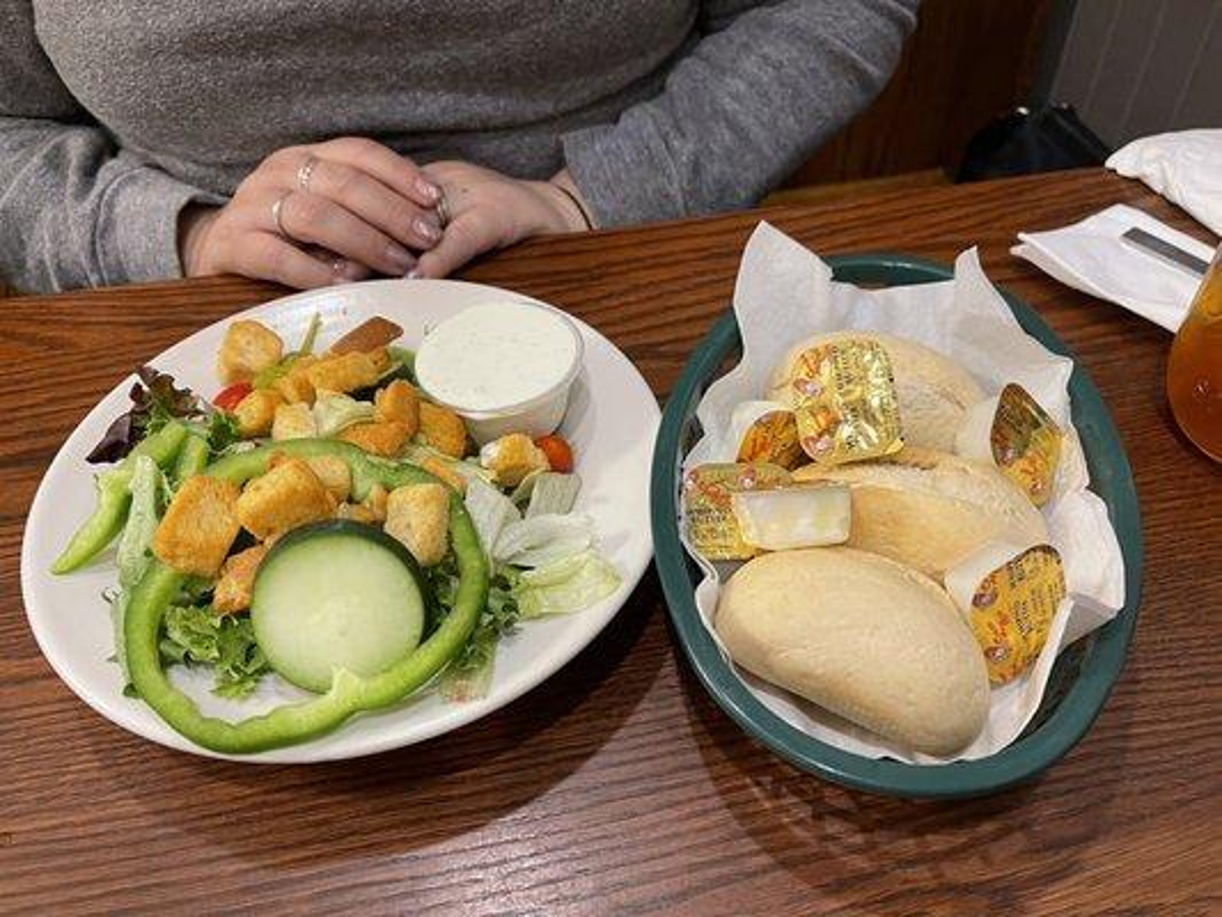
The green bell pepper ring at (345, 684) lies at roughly 21.3 inches from the camera.
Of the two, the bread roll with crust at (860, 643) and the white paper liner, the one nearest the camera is the bread roll with crust.
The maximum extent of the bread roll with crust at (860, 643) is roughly 3.6 inches.
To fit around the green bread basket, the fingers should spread 6.2 inches.
